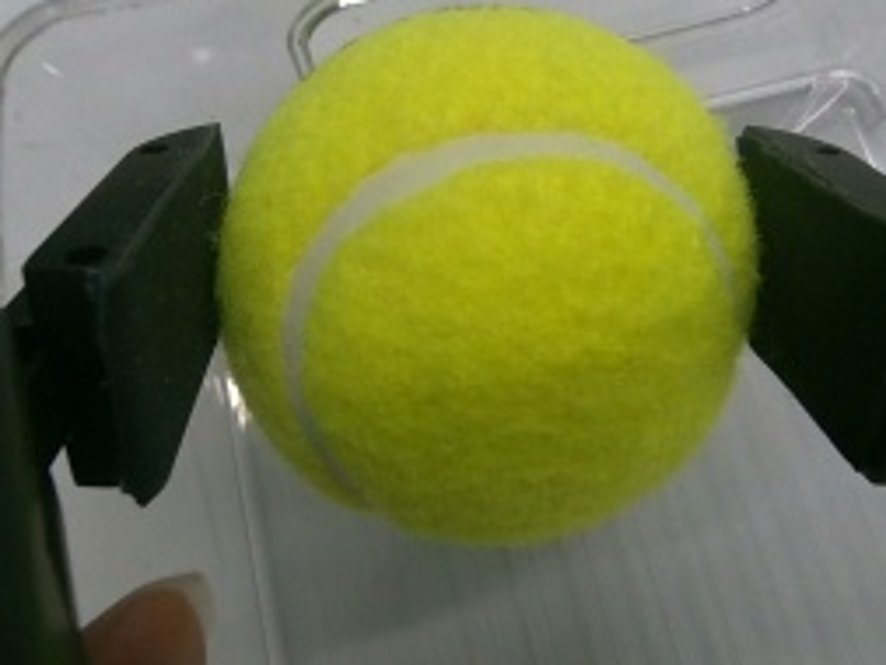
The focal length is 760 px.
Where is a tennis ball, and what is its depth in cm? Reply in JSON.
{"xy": [485, 267], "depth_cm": 7.9}
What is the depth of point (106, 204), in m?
0.086
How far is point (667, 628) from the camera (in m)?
0.135
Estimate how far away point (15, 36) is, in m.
0.186
